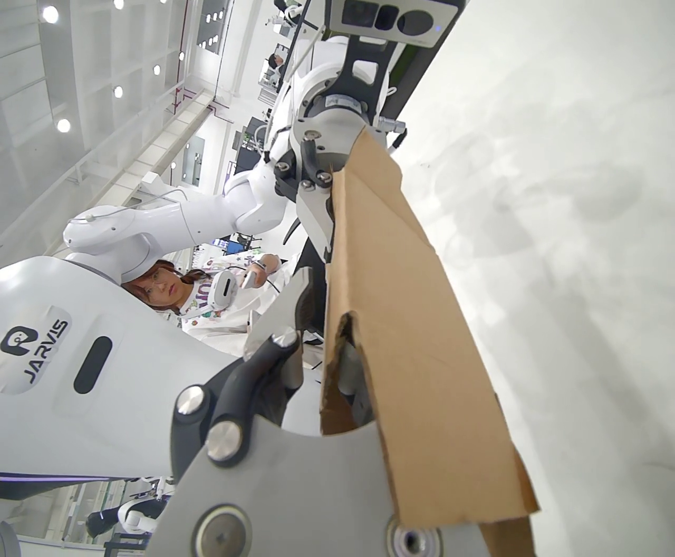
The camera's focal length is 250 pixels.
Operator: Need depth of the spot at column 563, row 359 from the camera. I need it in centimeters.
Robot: About 19.6 cm.
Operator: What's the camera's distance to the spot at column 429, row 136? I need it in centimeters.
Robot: 43.3 cm or so.
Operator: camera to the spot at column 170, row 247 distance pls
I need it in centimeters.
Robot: Maybe 49.0 cm.
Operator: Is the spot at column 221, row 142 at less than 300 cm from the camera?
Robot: Nope.
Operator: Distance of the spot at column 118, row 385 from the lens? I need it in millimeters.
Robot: I'd say 297 mm.
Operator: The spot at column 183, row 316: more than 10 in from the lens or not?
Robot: Yep.
